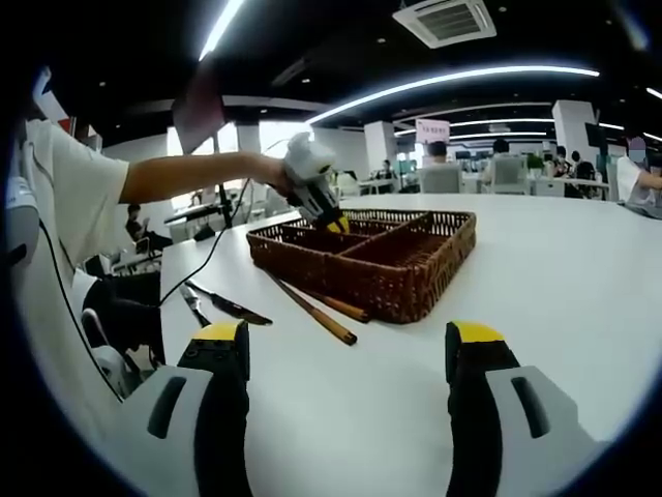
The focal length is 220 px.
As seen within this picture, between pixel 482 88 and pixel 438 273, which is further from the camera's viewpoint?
pixel 482 88

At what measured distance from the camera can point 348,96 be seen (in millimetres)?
4233

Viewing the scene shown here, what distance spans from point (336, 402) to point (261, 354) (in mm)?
79

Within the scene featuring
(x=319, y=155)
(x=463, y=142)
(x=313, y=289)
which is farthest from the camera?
(x=463, y=142)

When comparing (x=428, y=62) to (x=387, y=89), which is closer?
(x=428, y=62)

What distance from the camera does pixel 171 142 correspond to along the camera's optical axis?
3157 mm

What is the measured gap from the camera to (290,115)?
4784 mm

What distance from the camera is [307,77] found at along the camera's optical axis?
3.351 metres

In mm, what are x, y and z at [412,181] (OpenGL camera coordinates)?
(1338, 934, -4029)

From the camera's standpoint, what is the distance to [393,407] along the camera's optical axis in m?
0.094

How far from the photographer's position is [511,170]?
1661mm

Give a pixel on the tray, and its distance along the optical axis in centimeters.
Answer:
(403, 271), 16.3 centimeters

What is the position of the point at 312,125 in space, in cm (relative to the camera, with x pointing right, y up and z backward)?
(-80.2, 277.0, -533.4)

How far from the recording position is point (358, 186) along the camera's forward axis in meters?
3.837

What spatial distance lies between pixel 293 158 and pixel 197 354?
0.315 metres

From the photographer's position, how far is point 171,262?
1.408ft

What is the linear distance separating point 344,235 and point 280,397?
23.5cm

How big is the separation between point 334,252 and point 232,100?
449.6 centimetres
